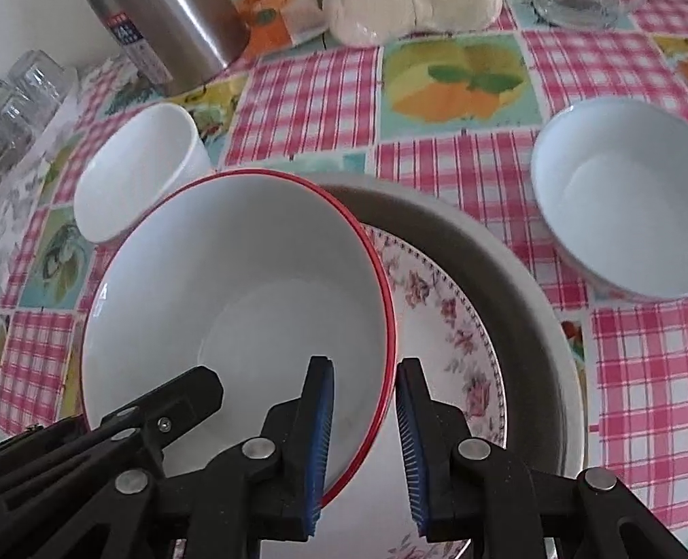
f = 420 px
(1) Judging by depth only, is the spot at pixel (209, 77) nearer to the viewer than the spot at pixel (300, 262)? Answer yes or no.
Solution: no
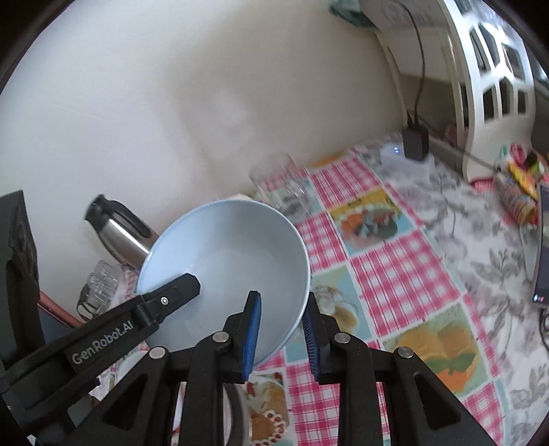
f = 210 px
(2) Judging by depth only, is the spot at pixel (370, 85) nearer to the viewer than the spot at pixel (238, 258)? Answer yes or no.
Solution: no
